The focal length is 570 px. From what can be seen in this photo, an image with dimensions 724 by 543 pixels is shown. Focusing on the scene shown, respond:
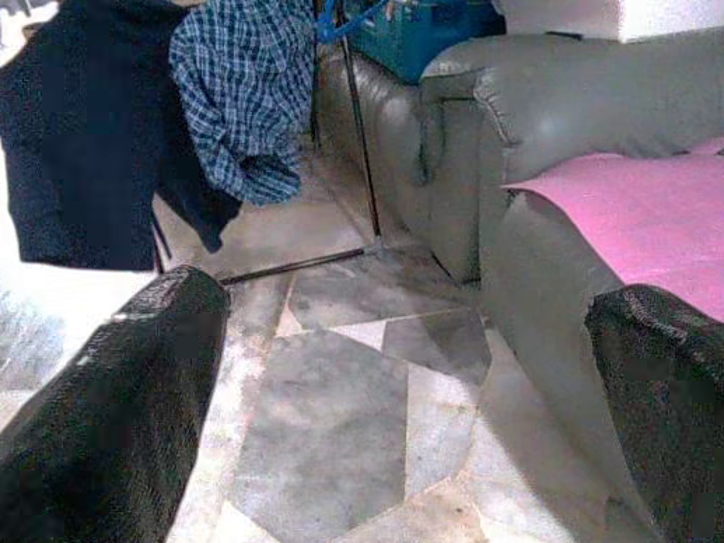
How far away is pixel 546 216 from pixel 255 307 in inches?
30.57

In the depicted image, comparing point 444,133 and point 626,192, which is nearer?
point 626,192

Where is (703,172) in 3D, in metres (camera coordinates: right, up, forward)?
(0.518, 0.150, 0.866)

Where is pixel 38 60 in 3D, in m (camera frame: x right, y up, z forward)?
(-0.401, 0.261, 0.703)

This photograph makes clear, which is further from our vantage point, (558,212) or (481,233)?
(481,233)

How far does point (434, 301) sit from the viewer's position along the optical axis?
1.352 m

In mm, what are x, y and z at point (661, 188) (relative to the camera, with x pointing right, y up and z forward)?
(431, 120, 821)

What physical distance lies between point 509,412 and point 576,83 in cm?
58.8

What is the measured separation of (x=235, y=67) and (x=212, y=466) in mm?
668

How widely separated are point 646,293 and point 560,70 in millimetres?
910

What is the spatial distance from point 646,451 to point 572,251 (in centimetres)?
72.5

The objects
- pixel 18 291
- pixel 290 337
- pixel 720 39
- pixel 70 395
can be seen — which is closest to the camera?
pixel 70 395

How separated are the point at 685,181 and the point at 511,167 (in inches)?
9.89

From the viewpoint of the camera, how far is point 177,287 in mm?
86

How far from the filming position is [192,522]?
2.977ft

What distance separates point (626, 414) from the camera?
0.300ft

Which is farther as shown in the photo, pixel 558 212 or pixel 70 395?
pixel 558 212

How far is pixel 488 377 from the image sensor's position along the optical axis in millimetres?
1145

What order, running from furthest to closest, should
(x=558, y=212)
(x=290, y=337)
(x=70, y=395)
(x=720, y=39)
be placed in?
(x=290, y=337), (x=720, y=39), (x=558, y=212), (x=70, y=395)

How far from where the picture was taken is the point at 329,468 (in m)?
0.983

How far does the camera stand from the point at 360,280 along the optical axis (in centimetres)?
143.7

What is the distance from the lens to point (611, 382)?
0.097 meters

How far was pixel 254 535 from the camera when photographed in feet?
2.901
